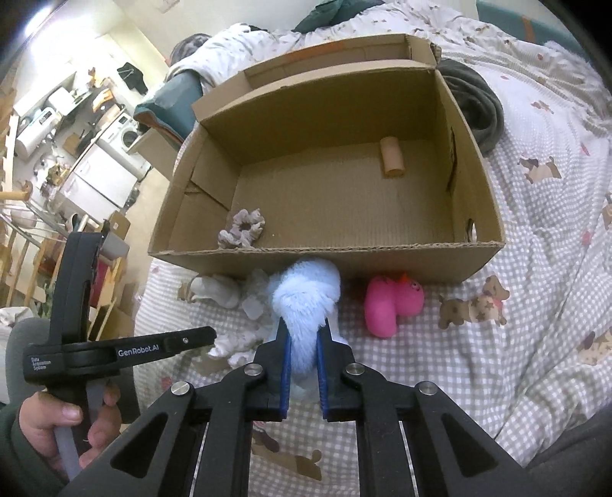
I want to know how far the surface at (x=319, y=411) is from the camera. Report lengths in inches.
6.1 in
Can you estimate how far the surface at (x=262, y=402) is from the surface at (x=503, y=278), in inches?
8.3 in
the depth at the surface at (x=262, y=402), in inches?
2.6 in
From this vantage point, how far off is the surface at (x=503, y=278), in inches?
6.0 in
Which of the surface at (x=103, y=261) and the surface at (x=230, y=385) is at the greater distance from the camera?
the surface at (x=103, y=261)
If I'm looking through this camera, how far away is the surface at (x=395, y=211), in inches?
8.7 in
